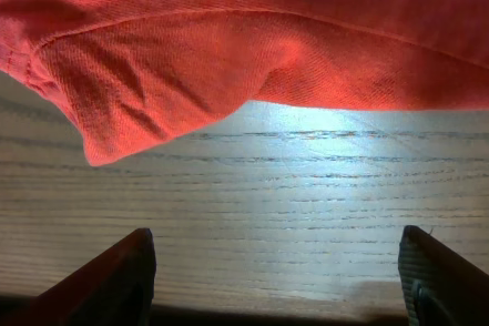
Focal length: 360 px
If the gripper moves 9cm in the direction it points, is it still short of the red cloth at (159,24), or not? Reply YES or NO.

NO

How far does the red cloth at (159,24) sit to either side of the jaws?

1.3in left

